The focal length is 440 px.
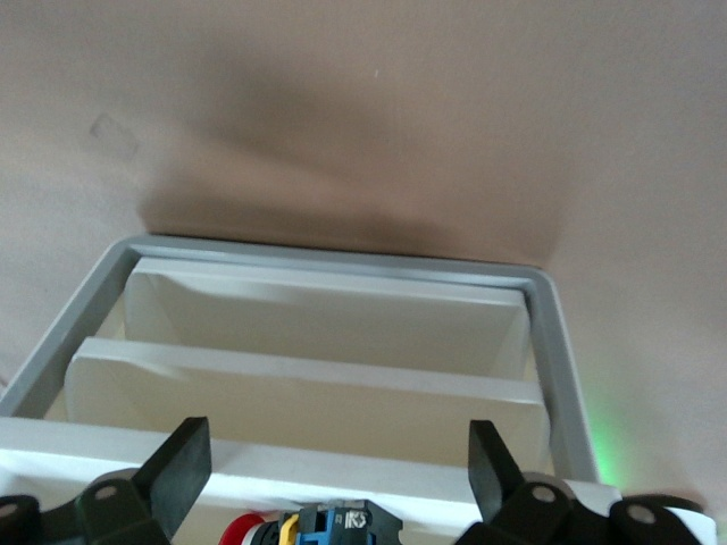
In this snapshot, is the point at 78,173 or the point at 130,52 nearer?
the point at 130,52

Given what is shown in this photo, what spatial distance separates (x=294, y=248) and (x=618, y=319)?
0.745ft

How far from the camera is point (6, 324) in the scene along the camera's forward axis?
0.42 meters

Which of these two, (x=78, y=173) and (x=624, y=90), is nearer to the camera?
(x=624, y=90)

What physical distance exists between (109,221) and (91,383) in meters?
0.11

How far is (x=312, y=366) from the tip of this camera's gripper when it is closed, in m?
0.07

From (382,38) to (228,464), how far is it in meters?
0.19

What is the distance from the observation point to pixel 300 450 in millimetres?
179

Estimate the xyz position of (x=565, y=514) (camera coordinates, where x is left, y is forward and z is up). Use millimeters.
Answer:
(-45, 99, -54)

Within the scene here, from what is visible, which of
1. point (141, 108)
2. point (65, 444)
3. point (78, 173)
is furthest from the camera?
point (78, 173)

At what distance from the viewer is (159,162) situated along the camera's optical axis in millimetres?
253

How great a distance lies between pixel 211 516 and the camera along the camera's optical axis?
0.20m

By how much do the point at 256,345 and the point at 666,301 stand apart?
286mm

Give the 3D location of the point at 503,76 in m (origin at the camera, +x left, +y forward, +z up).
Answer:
(-0.060, 0.193, 0.089)

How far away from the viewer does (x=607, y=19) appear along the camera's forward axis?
17.2 centimetres

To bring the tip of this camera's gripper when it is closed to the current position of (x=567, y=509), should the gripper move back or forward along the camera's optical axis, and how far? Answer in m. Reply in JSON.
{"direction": "back", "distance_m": 0.064}

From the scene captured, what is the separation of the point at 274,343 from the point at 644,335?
0.882ft

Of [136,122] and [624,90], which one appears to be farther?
[136,122]

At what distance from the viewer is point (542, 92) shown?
196 millimetres

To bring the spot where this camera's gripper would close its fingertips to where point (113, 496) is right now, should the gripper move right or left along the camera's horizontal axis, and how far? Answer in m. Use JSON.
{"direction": "left", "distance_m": 0.049}

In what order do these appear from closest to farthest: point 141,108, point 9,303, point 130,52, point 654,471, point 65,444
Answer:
point 65,444
point 130,52
point 141,108
point 9,303
point 654,471

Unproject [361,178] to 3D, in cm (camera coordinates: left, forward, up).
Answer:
(0.3, 24.4, 5.5)

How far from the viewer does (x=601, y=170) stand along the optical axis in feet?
0.72

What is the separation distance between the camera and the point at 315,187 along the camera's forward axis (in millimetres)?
253

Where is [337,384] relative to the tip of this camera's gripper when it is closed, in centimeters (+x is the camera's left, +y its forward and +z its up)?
(0.5, 6.3, 0.7)

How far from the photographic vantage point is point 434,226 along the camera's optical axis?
0.862 ft

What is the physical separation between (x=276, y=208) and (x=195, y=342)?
0.14 m
